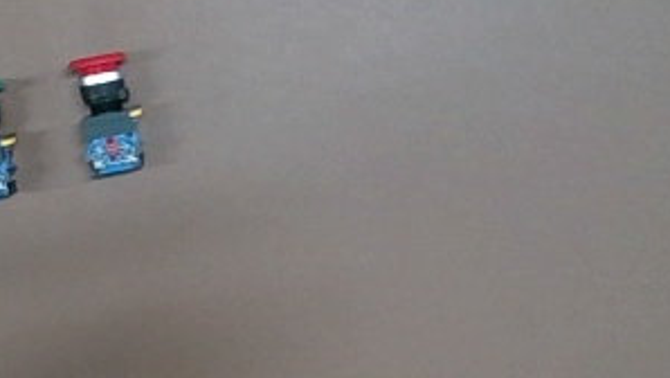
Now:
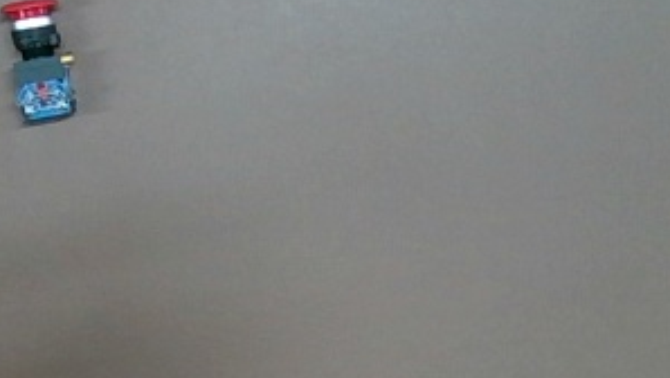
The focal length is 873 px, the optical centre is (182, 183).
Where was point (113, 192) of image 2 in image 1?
[182, 244]
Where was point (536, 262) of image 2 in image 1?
[617, 311]
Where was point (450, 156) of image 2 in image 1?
[526, 204]
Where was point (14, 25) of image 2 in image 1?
[82, 81]
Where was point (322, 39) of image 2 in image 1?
[392, 87]
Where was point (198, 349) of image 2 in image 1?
out of view
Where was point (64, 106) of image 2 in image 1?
[133, 161]
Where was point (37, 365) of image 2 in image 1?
out of view
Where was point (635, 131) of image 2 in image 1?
out of view
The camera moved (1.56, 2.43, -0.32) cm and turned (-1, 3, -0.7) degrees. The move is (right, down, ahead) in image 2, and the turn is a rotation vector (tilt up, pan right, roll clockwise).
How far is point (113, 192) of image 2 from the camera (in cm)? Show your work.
In image 1: (182, 244)
Lens distortion: small
With the camera's turn undone = (182, 244) rotated by (1, -3, 0.7) degrees = (136, 228)
Disparity in y = 228 - 192 = 36 px
Pixels from centre = 228 - 183 = 45 px
Depth = (focal length · move down - pixels from centre · move ahead) / disparity = (873 · 2.43 - 45 · (-0.32)) / 36 = (2121.39 - (-14.4)) / 36 = 2135.79 / 36 = 59.3 cm
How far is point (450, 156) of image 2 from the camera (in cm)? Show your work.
In image 1: (526, 204)
Lens distortion: small
With the camera's turn undone = (526, 204) rotated by (1, -3, 0.7) degrees = (474, 192)
Disparity in y = 192 - 156 = 36 px
Pixels from centre = 192 - 183 = 9 px
Depth = (focal length · move down - pixels from centre · move ahead) / disparity = (873 · 2.43 - 9 · (-0.32)) / 36 = (2121.39 - (-2.88)) / 36 = 2124.27 / 36 = 59.0 cm
